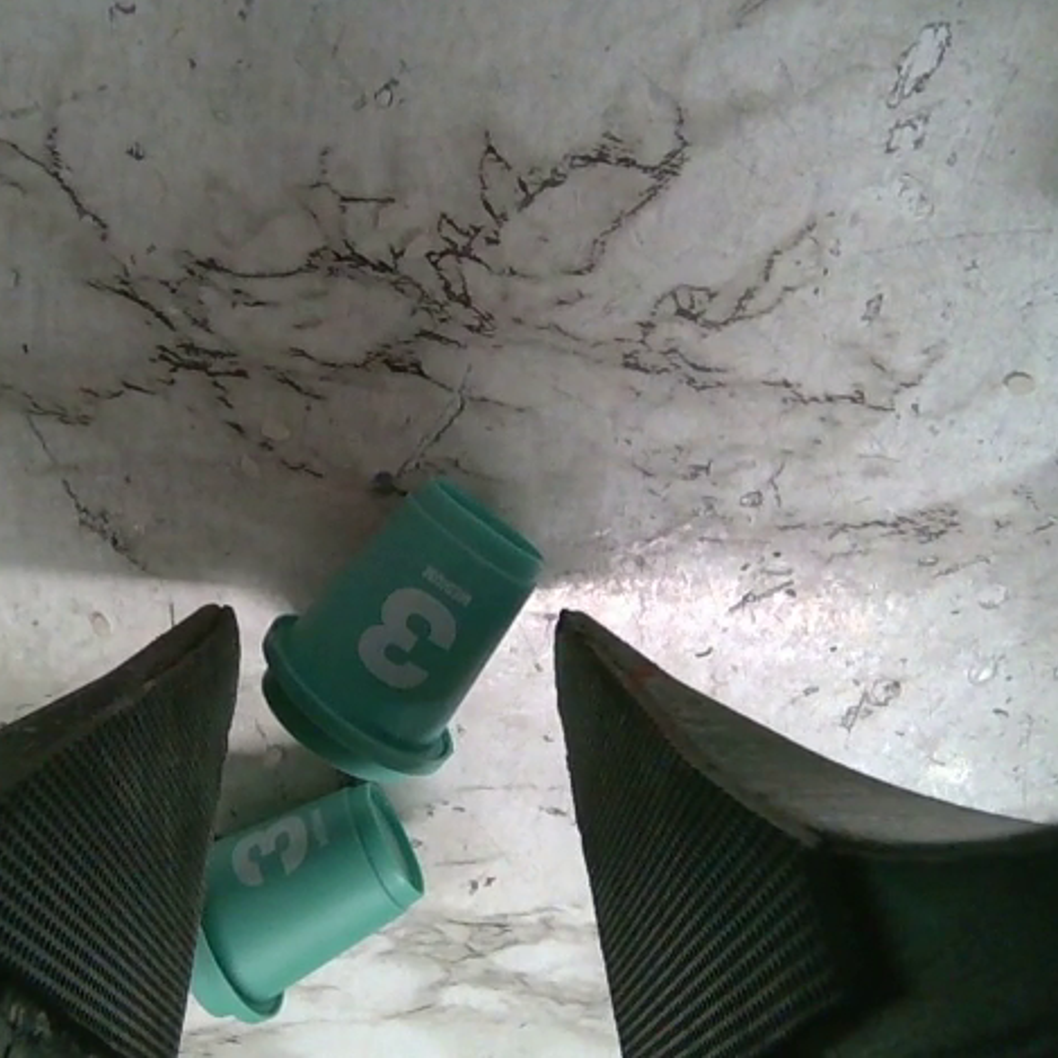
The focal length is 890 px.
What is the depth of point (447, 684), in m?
0.140
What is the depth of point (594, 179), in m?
0.133
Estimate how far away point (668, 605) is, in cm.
16.3
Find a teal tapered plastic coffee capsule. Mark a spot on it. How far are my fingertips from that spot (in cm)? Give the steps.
Where the fingertips would meet: pixel (365, 626), depth ≈ 15.0 cm
Teal tapered plastic coffee capsule: pixel (305, 883), depth ≈ 15.9 cm
Forward = object depth - fingertip depth = 15.9 - 15.0 = 0.9 cm
Right of the fingertips ≈ -1.1 cm
Down from the fingertips ≈ 4.8 cm
Straight-line distance = √(forward² + right² + down²) = √(0.9² + (-1.1)² + 4.8²) = 5.0 cm
